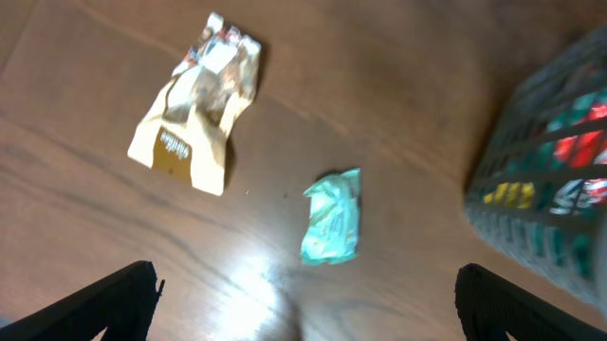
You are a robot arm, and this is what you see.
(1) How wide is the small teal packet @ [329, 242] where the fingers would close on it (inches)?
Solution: Around 2.4 in
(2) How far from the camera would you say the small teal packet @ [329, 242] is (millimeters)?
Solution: Around 379 mm
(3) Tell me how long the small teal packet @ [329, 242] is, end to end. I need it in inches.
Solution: Around 4.4 in
